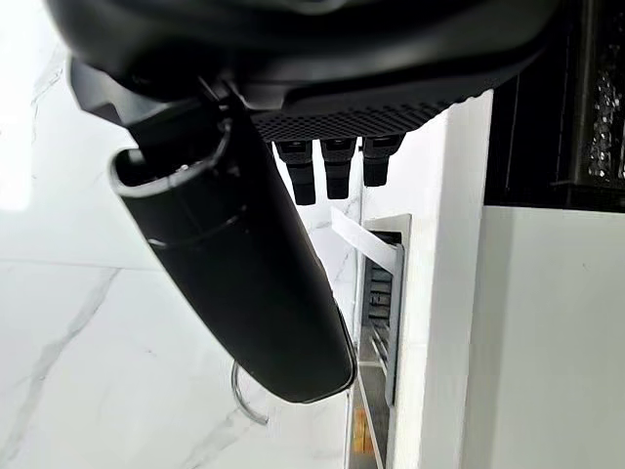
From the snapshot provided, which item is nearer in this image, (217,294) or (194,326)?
(217,294)

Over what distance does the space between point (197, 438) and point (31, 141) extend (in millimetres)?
964

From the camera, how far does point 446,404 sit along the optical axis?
0.286 meters

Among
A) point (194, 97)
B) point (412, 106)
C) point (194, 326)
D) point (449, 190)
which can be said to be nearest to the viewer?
point (194, 97)

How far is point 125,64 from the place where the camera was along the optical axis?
0.047 meters

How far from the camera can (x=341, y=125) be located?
8.4cm

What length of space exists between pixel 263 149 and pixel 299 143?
0.264 ft

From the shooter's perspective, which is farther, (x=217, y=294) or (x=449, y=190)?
(x=449, y=190)

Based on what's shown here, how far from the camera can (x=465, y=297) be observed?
28.0 centimetres

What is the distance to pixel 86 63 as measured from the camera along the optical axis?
0.158 ft

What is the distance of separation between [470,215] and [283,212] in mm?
265

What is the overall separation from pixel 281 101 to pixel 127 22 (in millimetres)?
28

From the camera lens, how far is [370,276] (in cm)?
66.0

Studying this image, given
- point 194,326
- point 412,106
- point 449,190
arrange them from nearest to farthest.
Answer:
point 412,106
point 449,190
point 194,326

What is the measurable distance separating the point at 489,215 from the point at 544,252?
68mm

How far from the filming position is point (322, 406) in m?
0.840

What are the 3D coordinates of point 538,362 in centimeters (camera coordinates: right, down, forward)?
(23.6, 12.7, 30.9)

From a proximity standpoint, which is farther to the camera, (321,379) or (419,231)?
(419,231)

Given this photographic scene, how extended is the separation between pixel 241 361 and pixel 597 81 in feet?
1.410

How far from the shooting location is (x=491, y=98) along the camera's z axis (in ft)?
0.889

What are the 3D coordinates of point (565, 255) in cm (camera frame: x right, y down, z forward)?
(26.0, 1.4, 30.4)

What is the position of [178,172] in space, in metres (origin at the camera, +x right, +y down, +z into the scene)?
(-0.023, -0.012, 0.050)

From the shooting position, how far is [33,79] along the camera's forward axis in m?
0.809
